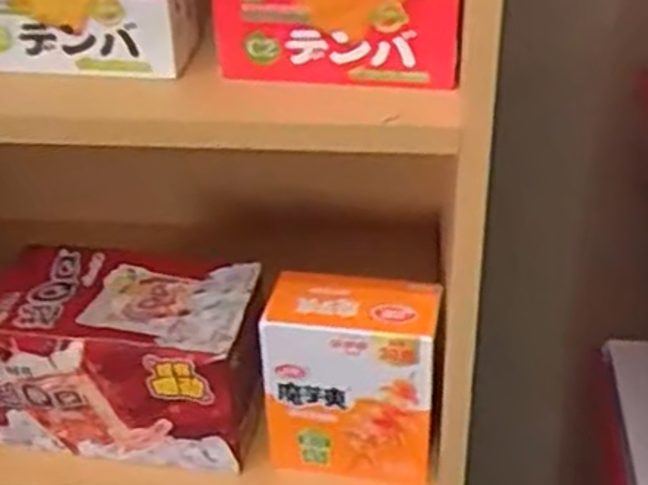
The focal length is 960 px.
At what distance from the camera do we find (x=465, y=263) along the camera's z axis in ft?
1.960

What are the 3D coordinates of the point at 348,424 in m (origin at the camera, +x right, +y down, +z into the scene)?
(0.018, 0.134, 0.709)

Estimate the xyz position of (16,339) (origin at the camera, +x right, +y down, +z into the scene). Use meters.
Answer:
(-0.227, 0.072, 0.715)

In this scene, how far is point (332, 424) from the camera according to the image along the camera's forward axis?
27.93 inches

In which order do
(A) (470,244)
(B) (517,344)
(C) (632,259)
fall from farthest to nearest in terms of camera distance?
1. (B) (517,344)
2. (C) (632,259)
3. (A) (470,244)

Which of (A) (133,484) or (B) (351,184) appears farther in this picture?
(B) (351,184)

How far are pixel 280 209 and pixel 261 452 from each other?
12.79 inches

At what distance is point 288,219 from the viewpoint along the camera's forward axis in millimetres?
1013

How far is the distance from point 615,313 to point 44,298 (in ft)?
2.477

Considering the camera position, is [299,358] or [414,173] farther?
[414,173]

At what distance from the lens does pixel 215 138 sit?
569 millimetres

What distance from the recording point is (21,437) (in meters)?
0.773

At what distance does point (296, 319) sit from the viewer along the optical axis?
26.62 inches

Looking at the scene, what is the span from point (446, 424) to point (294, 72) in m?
0.269

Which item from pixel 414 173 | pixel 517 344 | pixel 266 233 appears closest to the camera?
pixel 414 173

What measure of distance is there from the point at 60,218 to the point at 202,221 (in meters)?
0.161

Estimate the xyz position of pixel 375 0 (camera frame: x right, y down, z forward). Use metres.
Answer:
(0.030, -0.141, 0.561)

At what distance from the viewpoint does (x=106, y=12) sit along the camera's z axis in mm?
595

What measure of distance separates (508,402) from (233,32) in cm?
86.3

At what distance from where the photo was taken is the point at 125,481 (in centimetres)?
75.7

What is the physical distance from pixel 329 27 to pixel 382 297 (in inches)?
8.01

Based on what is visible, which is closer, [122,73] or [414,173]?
[122,73]

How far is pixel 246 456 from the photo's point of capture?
29.22 inches
